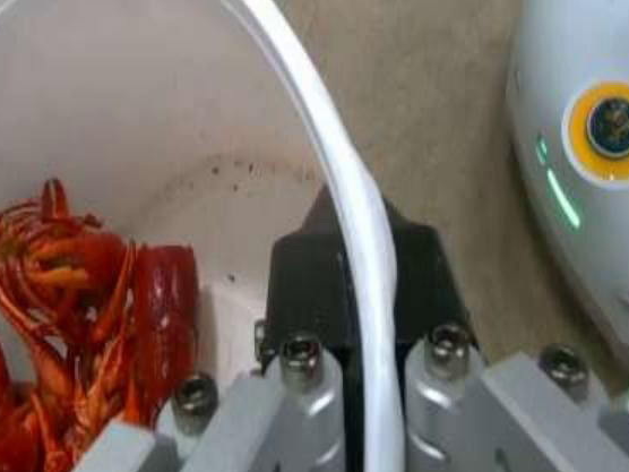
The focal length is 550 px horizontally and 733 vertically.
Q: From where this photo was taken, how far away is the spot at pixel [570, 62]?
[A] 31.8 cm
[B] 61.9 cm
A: B
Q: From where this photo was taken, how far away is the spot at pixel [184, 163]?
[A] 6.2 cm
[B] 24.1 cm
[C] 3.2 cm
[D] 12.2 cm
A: B
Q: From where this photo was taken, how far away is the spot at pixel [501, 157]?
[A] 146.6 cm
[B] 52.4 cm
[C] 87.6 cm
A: C
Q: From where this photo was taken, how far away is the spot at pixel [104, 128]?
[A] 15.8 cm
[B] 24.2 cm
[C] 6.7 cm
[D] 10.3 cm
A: B
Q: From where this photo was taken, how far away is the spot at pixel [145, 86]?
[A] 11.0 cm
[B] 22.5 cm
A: B
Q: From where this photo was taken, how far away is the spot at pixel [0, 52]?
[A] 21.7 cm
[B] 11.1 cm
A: A
